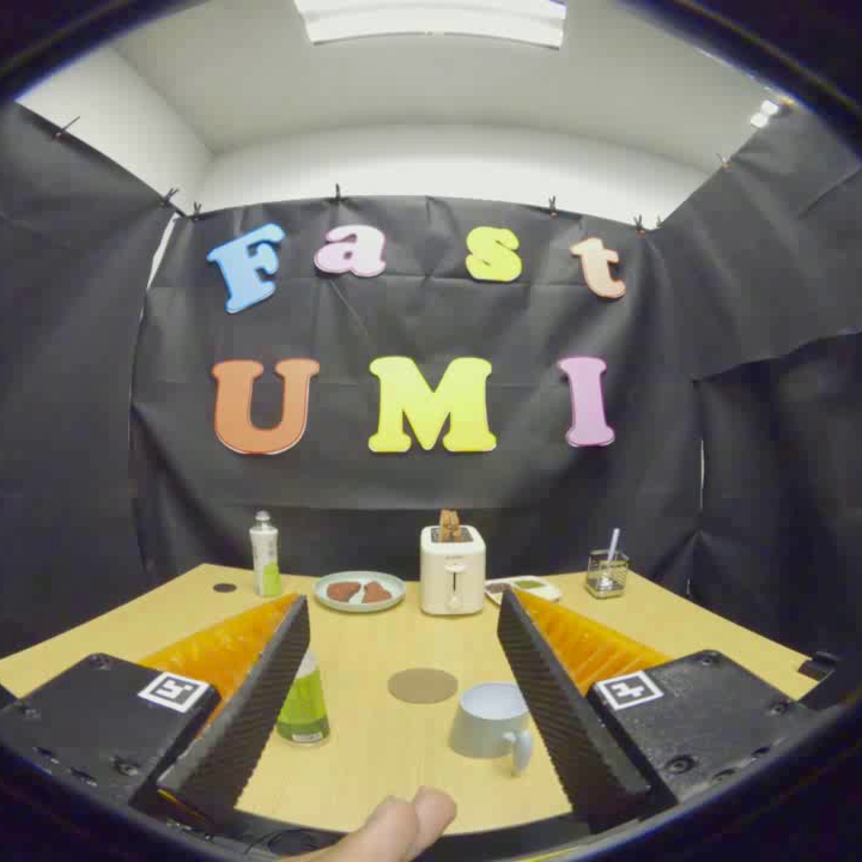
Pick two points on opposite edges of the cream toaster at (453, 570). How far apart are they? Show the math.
Physical size ≈ 11.8 cm
Endpoints: (420, 570), (484, 570)
Apparent size = 484 - 420 = 64 px
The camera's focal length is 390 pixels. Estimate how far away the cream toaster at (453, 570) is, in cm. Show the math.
Depth = focal length · physical size / apparent size = 390 · 11.8 / 64 = 71.9 cm
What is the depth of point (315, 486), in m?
0.998
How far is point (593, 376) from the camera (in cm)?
105.9
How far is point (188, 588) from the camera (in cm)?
69.7
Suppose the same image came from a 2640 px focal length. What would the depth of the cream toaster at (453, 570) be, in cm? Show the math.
Depth = focal length · physical size / apparent size = 2640 · 11.8 / 64 = 486.8 cm
